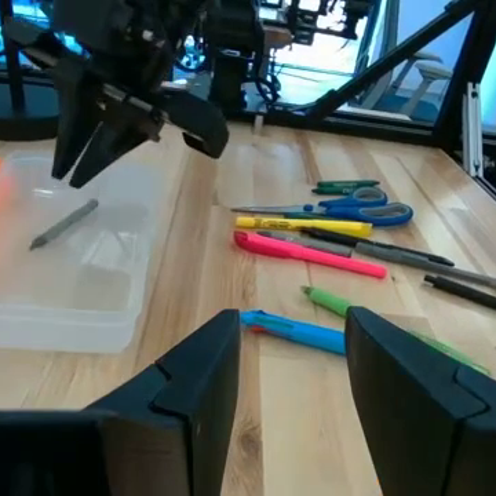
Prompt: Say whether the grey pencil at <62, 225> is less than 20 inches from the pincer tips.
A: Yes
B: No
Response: A

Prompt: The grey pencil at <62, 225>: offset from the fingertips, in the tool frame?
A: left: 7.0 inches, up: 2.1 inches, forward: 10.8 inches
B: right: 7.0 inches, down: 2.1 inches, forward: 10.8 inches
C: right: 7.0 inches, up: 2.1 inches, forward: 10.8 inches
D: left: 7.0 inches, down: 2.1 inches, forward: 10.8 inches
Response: D

